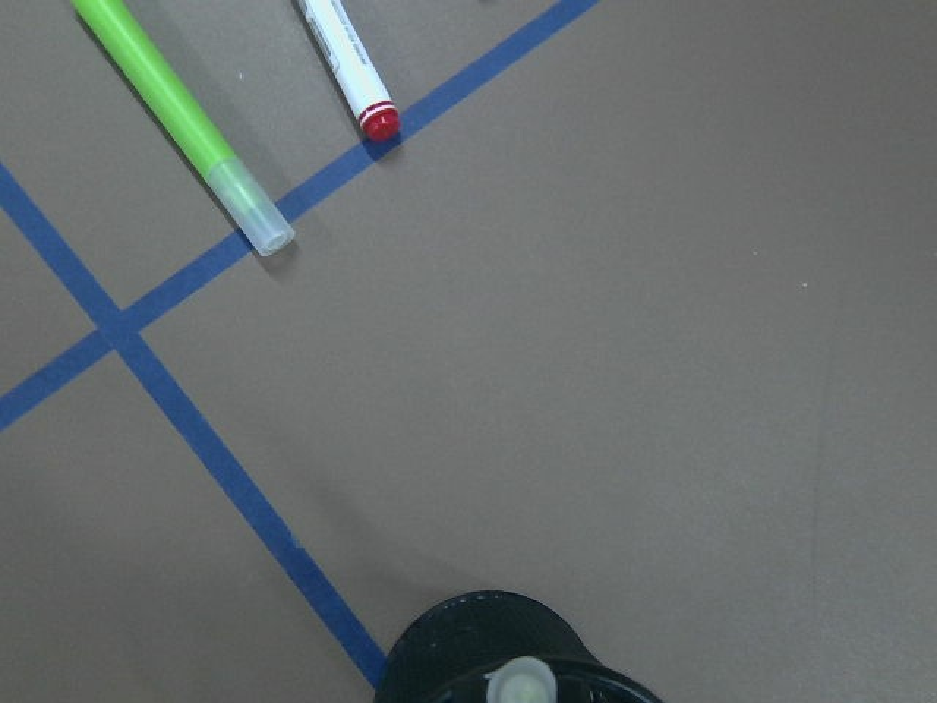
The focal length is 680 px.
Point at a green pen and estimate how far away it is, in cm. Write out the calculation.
Pixel: (157, 79)
Edges: (167, 131), (200, 106)
Size in the image = sqrt((200 - 167)^2 + (131 - 106)^2) = 41 px
Physical size ≈ 1.5 cm
Depth = focal length * physical size / size in the image = 680 * 1.5 / 41 = 24.9 cm
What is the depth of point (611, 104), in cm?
28.3
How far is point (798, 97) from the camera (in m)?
0.292
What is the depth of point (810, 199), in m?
0.286
